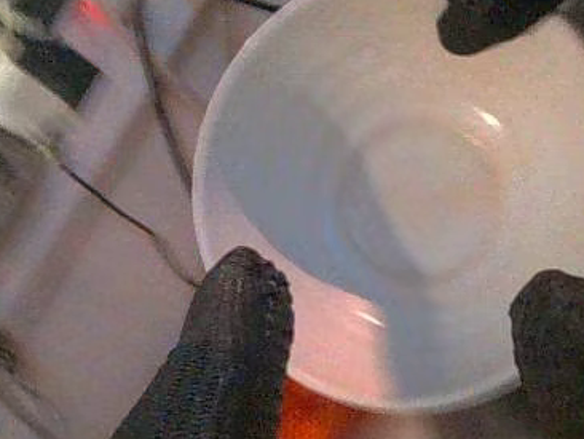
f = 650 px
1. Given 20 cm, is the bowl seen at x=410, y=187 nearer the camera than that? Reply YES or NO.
NO
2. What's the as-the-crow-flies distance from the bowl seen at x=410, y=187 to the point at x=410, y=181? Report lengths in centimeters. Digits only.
0.3
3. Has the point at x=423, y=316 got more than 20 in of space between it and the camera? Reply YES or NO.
NO
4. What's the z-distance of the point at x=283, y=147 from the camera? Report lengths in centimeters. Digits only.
27.8
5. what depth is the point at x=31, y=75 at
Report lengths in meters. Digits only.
0.592
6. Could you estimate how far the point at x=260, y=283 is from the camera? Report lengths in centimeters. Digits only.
9.4
